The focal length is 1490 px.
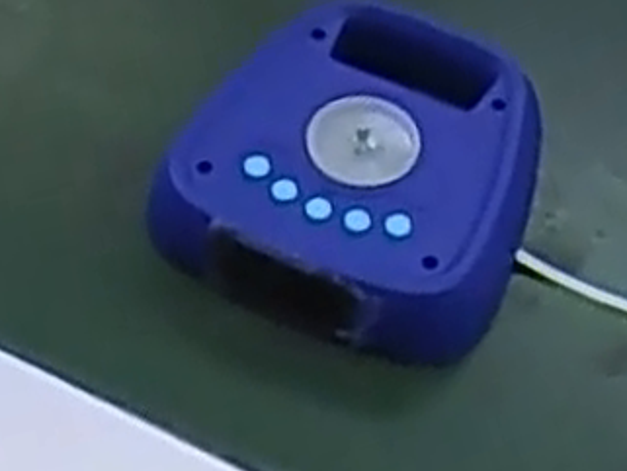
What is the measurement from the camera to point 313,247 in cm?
65.0

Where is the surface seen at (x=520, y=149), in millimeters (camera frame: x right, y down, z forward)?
(97, -40, 693)

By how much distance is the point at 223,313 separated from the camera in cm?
66.2

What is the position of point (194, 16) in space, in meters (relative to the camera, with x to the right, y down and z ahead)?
(-0.062, -0.115, 0.781)

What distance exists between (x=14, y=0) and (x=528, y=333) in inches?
12.78

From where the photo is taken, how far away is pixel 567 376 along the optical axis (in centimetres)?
64.6

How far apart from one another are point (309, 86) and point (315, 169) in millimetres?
48

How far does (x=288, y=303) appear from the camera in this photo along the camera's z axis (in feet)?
2.14

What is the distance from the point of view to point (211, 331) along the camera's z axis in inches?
26.13

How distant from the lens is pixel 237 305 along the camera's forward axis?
2.161 ft

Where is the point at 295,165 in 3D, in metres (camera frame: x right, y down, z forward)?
(-0.008, -0.032, 0.669)

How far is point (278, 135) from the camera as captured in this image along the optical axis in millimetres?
678

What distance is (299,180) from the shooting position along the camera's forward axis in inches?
26.13

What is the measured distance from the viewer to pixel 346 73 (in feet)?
2.30

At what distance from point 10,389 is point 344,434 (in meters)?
0.14

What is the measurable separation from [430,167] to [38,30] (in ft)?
0.75
